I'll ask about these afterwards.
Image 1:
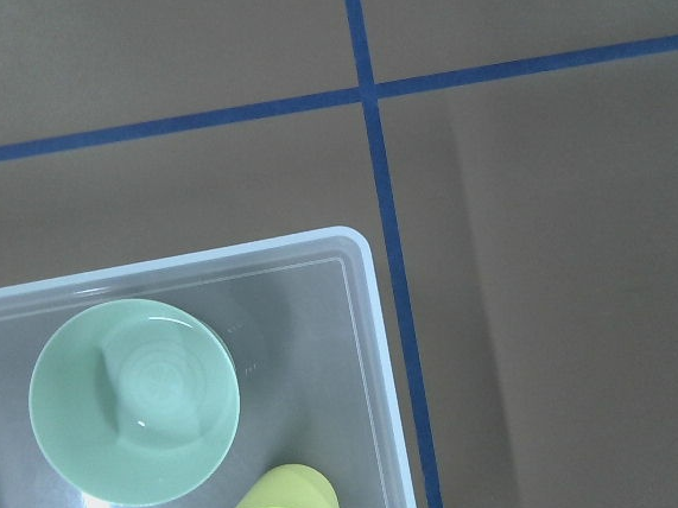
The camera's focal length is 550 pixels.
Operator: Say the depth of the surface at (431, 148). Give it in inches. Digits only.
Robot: 13.8
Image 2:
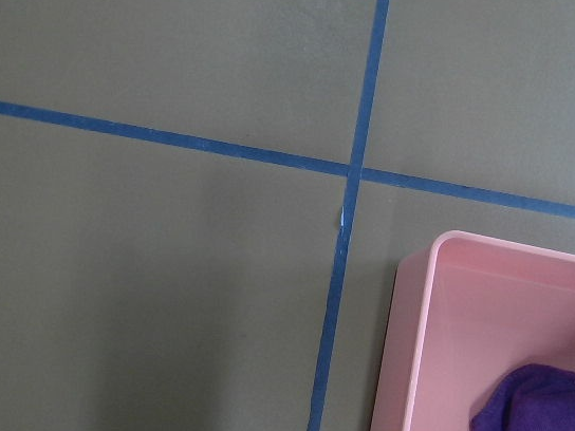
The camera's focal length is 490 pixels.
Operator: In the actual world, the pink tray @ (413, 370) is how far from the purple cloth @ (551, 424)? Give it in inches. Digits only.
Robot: 5.4
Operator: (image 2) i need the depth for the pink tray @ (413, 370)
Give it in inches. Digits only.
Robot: 10.7
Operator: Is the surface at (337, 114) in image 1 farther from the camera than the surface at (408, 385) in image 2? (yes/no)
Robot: Yes.
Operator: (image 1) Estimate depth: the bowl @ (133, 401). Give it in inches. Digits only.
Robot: 14.0
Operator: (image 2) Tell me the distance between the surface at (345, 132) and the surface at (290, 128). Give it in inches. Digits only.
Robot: 1.8
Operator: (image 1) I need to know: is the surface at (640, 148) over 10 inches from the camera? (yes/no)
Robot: Yes.
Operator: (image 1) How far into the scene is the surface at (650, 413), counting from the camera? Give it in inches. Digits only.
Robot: 13.7
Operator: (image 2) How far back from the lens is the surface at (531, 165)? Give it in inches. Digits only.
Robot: 15.6
